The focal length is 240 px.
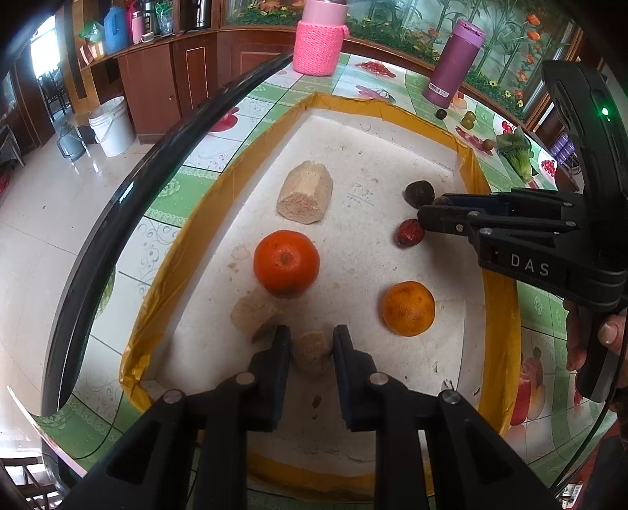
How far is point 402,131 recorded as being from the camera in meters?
0.213

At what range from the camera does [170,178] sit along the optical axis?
16.6cm

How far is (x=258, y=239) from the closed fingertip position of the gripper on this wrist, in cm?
6.6

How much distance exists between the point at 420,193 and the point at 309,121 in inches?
5.46

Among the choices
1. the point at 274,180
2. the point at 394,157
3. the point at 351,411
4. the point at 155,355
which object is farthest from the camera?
the point at 394,157

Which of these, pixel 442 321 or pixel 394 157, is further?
pixel 394 157

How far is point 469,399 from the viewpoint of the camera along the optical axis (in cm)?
10.8

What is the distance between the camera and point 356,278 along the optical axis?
15.1 cm

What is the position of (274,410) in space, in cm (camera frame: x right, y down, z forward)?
(-1.1, 4.3, 6.5)

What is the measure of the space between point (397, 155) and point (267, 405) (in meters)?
0.248

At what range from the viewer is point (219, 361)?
0.376 feet

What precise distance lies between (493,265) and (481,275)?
8.2 centimetres

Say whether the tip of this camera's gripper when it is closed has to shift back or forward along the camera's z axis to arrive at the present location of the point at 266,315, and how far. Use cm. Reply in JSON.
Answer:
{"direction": "back", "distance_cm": 1.9}

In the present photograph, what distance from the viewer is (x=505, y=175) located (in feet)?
0.930

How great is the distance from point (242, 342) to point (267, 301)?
0.098 feet

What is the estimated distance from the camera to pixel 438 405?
6.1 centimetres

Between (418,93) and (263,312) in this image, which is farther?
(418,93)

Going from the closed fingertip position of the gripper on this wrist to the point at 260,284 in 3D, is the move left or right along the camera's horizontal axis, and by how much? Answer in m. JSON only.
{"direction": "left", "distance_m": 0.029}

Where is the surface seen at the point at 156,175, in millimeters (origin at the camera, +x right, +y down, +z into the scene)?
(-126, -77, 157)

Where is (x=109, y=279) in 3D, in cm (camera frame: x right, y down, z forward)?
(-13.7, 0.7, 12.2)

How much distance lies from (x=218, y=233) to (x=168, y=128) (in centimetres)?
150.2

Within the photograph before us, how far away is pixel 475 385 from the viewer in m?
0.110

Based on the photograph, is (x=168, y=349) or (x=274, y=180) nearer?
(x=168, y=349)

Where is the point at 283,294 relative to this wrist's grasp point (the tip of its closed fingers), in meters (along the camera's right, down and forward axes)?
(-0.015, -0.021, 0.007)

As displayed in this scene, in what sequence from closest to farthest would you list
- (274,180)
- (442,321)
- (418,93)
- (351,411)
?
(351,411), (442,321), (274,180), (418,93)

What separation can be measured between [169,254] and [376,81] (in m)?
0.473

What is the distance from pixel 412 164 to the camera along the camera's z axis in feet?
0.720
